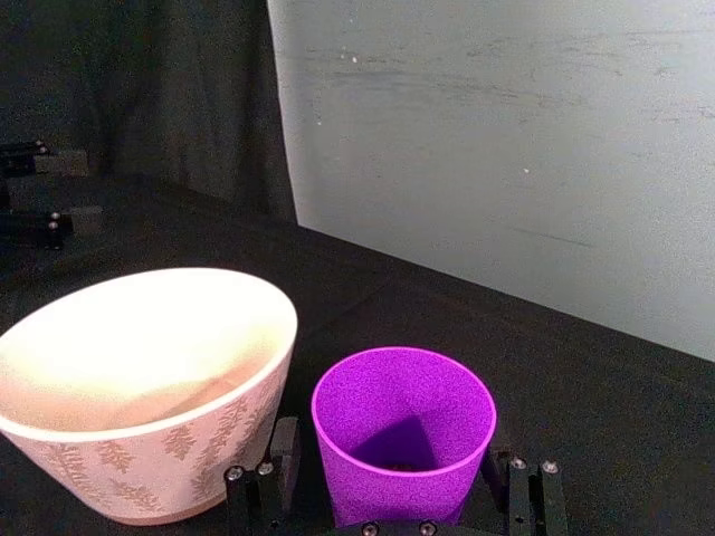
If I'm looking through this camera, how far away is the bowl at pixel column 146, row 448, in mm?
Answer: I'd say 154 mm.
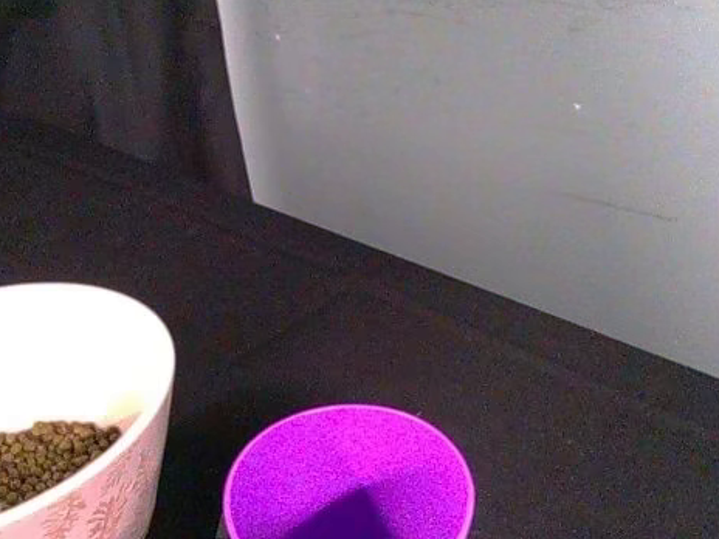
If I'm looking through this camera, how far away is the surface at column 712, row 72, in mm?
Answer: I'd say 540 mm.
